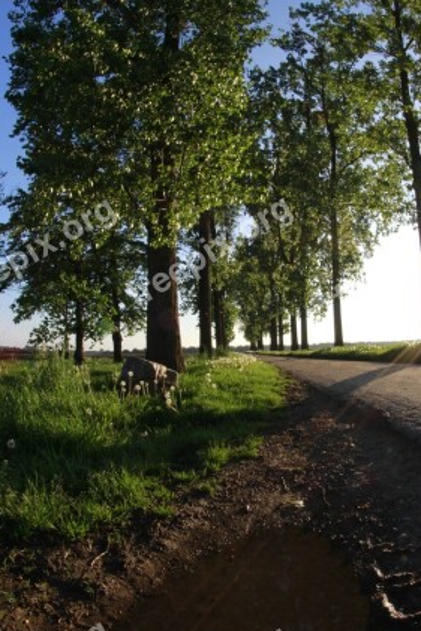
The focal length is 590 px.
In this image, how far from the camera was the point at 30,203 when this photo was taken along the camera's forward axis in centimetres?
1590

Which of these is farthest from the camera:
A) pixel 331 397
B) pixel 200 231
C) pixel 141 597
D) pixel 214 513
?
pixel 200 231

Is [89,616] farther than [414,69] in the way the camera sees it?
No

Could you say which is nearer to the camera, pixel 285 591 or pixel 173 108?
pixel 285 591

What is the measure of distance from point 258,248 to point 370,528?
45300 mm

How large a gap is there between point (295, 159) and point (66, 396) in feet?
93.8

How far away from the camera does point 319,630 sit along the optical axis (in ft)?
11.0

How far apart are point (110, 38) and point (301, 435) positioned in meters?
10.6

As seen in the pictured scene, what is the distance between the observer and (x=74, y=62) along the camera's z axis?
12846 millimetres

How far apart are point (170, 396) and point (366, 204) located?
2468cm

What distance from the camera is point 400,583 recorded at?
11.8 feet

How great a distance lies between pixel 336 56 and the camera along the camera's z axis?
25.3 metres

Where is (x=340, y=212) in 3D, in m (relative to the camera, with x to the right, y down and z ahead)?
(7.97, -6.32, 35.26)

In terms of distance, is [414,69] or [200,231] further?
[200,231]

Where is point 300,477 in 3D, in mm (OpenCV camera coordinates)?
(938, 1680, 6073)

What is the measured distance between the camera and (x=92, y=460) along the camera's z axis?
640 centimetres

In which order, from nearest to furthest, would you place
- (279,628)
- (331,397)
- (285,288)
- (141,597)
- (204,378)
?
(279,628) → (141,597) → (331,397) → (204,378) → (285,288)

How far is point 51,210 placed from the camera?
599 inches

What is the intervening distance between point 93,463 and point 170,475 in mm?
808

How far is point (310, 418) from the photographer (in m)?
8.96

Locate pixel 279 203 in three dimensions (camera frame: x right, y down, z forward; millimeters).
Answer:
(4325, -7036, 36347)

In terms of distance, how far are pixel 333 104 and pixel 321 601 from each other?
3369cm

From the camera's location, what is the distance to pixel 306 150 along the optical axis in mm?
33413
